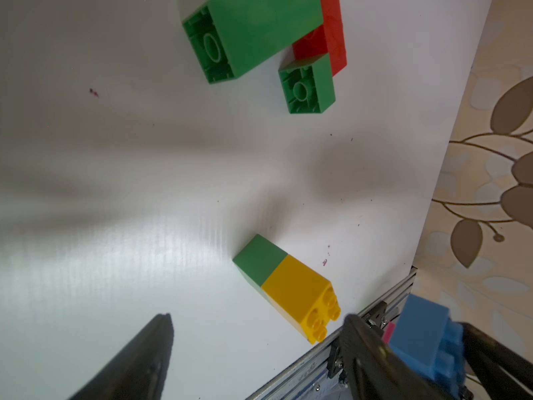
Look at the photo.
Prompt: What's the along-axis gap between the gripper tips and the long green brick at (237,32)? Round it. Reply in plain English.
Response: The axial distance from the jaws to the long green brick at (237,32) is 7 centimetres.

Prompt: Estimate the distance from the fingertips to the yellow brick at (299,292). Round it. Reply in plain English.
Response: Right now, the yellow brick at (299,292) is 6 centimetres from the gripper tips.

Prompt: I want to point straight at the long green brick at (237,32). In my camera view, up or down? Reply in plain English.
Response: To face the long green brick at (237,32) head-on, the arm should shift in its camera frame up.

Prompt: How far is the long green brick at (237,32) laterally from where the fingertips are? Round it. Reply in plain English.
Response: The left/right gap between the gripper fingers and the long green brick at (237,32) measures 1 centimetre left.

